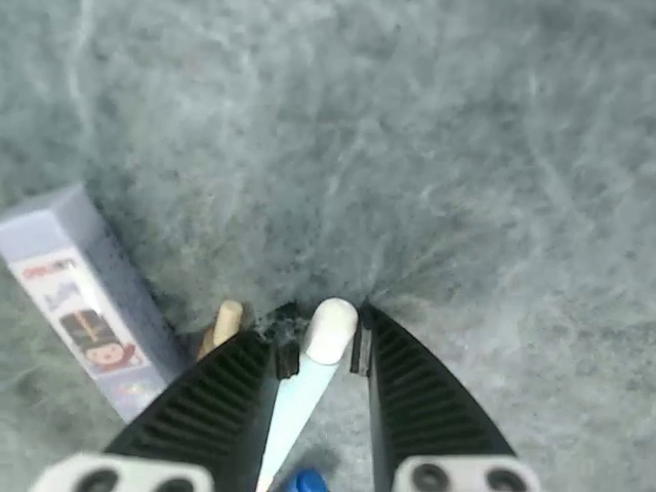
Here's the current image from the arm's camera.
Q1. Does the spot at (610, 327) appear closer to the camera than the spot at (386, 358) in this picture? True or false?
A1. False

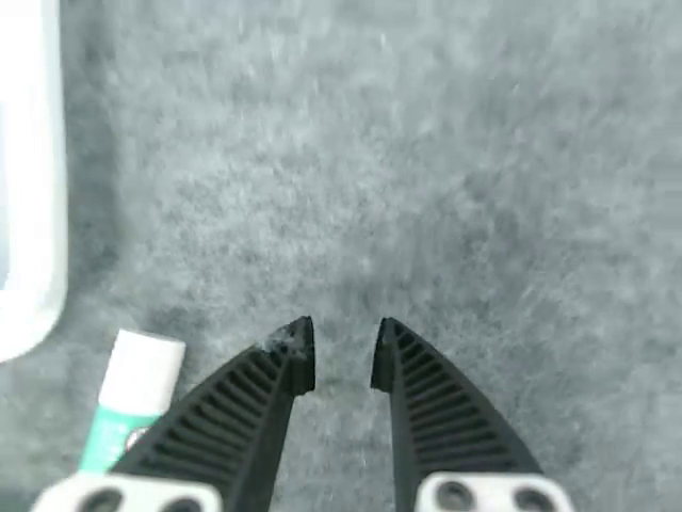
Q2. Does the spot at (127, 250) appear closer to the camera than the glue stick @ (133, 400) in this picture? True or false?
A2. False

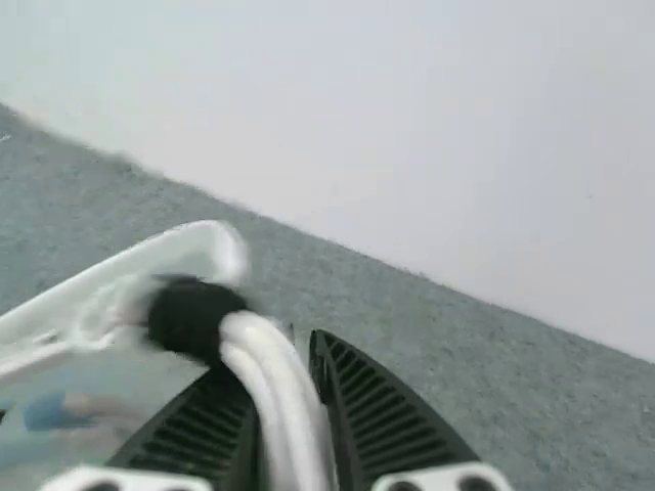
Q3. Does the spot at (286, 180) appear closer to the camera than the pale wall @ (430, 123) in this picture? True or false?
A3. False

